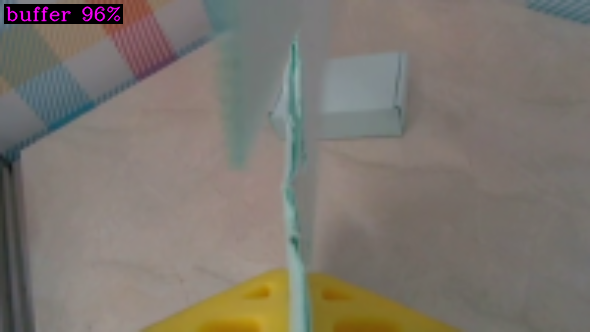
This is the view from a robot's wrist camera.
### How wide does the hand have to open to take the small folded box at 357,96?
About 9.6 cm.

